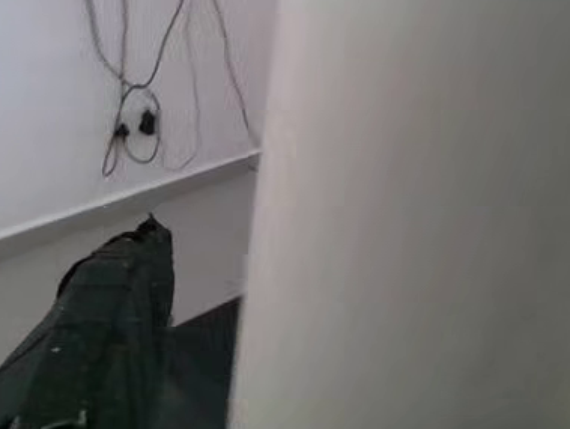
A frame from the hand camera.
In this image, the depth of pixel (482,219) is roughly 0.052 m.
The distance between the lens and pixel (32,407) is 0.063 m.
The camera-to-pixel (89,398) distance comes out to 0.063 m.
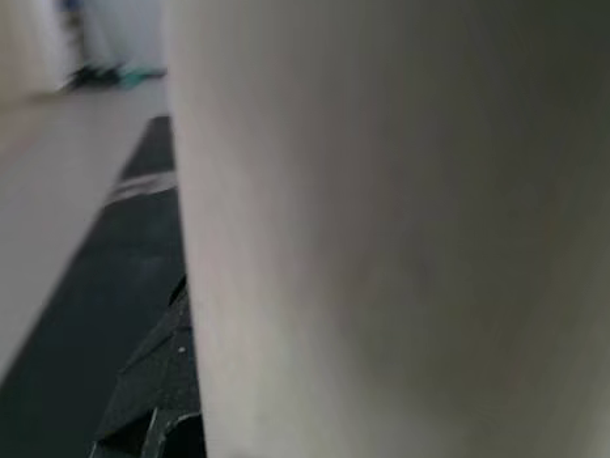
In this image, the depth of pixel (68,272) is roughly 0.363 m.
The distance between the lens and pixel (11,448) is 0.245 m.
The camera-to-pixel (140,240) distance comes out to 0.397 m.
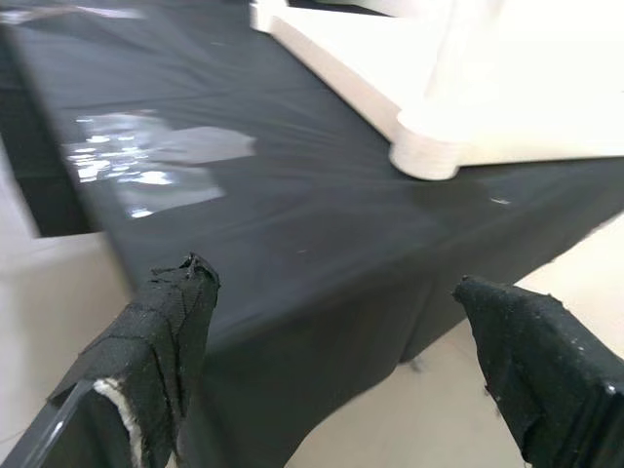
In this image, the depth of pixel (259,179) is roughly 0.240 m.
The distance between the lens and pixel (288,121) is 0.314 m.
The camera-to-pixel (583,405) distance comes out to 0.062 m.
